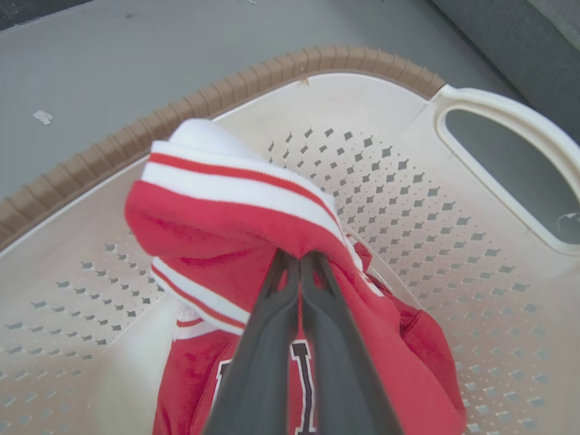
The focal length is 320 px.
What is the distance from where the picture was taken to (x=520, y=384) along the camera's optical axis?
0.510 feet

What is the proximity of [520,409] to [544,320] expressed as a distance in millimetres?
46

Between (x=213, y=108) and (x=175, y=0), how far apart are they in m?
0.271

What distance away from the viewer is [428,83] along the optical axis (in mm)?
140

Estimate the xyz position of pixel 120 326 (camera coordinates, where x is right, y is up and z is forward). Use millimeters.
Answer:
(-112, -72, 214)

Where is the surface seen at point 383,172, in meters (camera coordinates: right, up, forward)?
(0.058, 0.028, 0.189)

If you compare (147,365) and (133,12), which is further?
(133,12)

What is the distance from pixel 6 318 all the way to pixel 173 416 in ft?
0.360

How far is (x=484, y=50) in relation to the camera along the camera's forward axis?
1.054 feet

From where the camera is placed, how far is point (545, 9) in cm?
24.1

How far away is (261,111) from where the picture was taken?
0.506 feet

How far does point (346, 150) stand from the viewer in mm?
190

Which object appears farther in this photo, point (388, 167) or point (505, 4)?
point (505, 4)

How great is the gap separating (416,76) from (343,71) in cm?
3.4

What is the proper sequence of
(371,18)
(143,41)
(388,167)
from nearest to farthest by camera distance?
(388,167)
(143,41)
(371,18)

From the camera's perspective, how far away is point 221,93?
0.433 feet

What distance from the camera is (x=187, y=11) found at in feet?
1.042

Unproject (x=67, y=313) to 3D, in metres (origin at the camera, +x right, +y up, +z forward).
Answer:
(-0.116, -0.050, 0.168)

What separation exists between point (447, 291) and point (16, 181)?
0.318 meters

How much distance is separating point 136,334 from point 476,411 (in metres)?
0.216

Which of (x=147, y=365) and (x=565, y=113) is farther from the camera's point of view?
(x=565, y=113)

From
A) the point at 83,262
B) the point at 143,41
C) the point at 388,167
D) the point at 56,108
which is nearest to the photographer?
the point at 83,262

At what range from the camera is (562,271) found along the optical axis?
0.459ft
